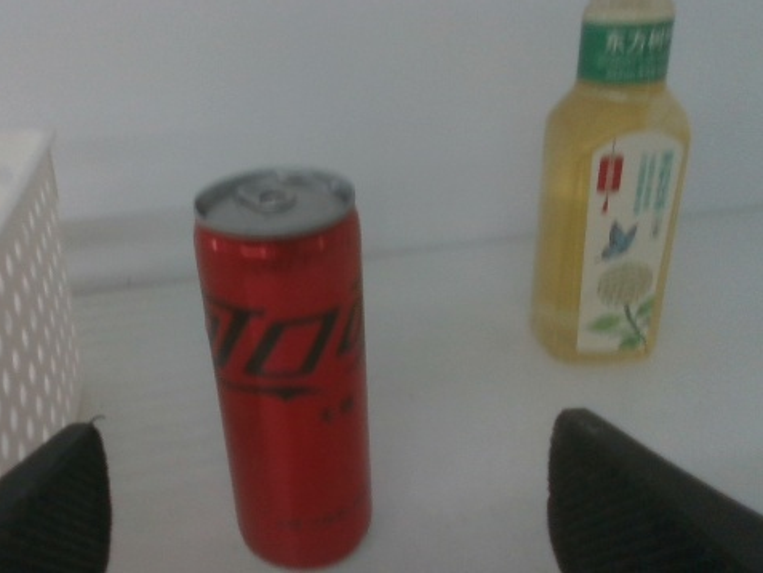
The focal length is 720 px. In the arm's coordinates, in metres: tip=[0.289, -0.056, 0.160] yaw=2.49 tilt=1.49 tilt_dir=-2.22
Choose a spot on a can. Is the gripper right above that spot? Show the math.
Can: pixel (282, 365)
Going straight down, the gripper lands: below the image
Gap right in the image ~ -0.013 m
Gap up in the image ~ 0.102 m
Image right, in the arm's axes = (cos(yaw), sin(yaw)) = (cos(2.49), sin(2.49)) = (-0.795, 0.606)
Image up, in the arm's axes = (-sin(yaw), cos(yaw)) = (-0.606, -0.795)
Move = gap right * image right + gap up * image up = -0.013 * (-0.795, 0.606) + 0.102 * (-0.606, -0.795) = (-0.051, -0.089) m
Goal = tip + move = (0.289, -0.056) + (-0.051, -0.089) = (0.238, -0.145) m
Length of the move = sqrt((-0.051)**2 + (-0.089)**2) = 0.103 m
Lined up (within 0.02 m)? 0.103 >= 0.02, so no
